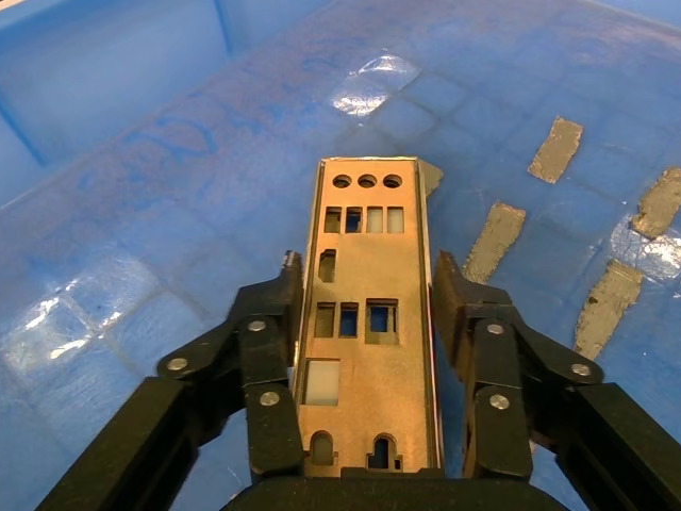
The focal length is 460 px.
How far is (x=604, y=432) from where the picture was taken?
0.289 ft

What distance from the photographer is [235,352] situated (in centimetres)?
11.8

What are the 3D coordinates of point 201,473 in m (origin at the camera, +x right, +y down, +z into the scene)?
(-0.047, 0.073, 0.155)

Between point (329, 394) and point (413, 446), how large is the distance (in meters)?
0.030

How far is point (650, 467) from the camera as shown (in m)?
0.077

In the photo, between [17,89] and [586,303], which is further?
[17,89]

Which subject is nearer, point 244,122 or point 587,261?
point 587,261

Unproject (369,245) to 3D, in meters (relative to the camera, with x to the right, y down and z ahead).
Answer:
(0.011, -0.004, 0.178)

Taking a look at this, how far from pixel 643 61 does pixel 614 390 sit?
0.255m

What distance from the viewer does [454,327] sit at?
132 millimetres

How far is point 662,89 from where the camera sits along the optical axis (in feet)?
0.825

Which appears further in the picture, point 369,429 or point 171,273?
point 171,273

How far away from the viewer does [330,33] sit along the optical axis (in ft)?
1.019

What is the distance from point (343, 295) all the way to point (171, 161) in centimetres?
13.7

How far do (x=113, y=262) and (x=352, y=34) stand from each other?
212 millimetres

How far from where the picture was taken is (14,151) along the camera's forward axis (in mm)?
231

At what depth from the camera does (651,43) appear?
28.0 cm

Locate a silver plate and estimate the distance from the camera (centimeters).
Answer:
(363, 308), 16.1 centimeters
